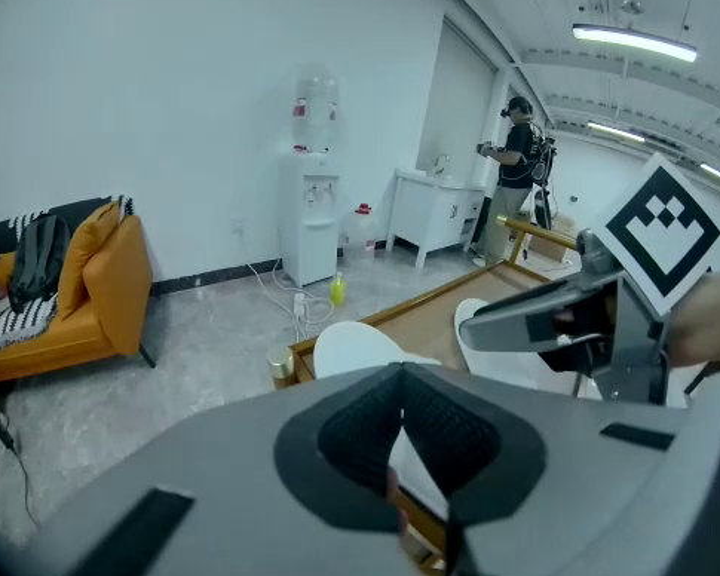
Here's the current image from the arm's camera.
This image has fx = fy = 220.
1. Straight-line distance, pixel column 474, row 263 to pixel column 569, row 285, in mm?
2350
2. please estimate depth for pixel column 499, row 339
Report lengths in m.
0.146
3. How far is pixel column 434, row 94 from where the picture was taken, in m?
1.637
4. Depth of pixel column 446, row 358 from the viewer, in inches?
11.4
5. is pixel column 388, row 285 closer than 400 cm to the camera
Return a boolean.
true
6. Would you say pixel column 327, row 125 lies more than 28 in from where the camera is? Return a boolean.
true
